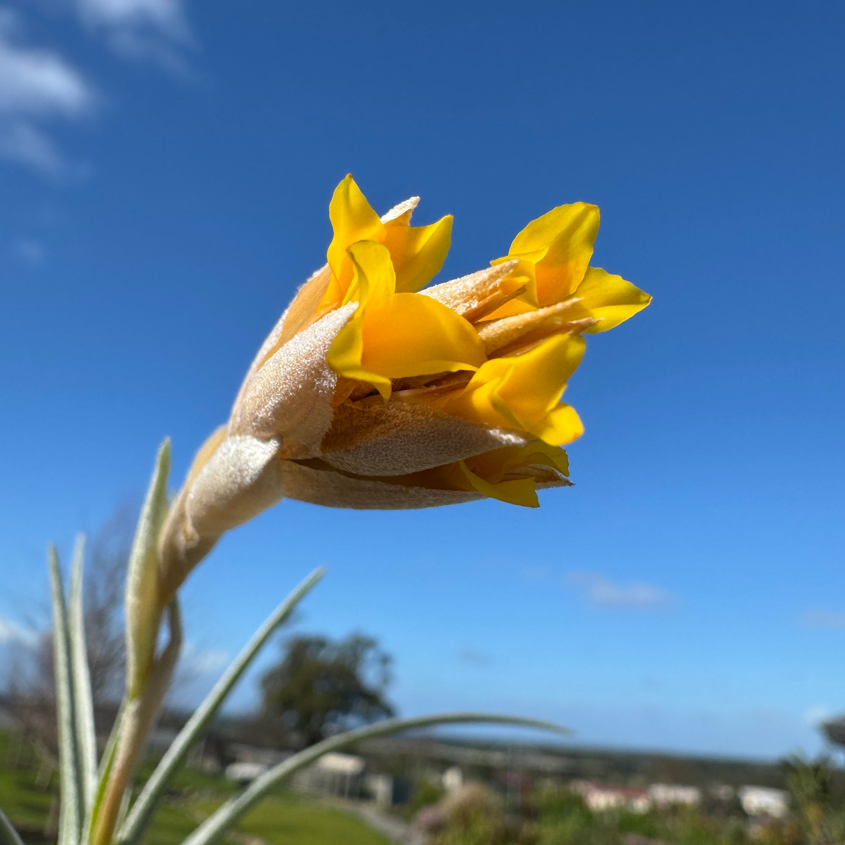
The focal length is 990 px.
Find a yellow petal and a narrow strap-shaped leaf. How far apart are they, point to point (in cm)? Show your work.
Yellow petal: pixel (397, 328), depth ≈ 5.3 cm
Narrow strap-shaped leaf: pixel (83, 681), depth ≈ 8.0 cm
Offset in the image plane ≈ 3.7 cm
Depth offset = 8.0 − 5.3 = 2.7 cm
Straight-line distance = √(offset in the image plane² + depth offset²) = √(3.7² + 2.7²) = 4.6 cm
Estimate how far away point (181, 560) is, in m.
0.069
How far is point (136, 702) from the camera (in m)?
0.071
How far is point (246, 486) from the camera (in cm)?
6.1
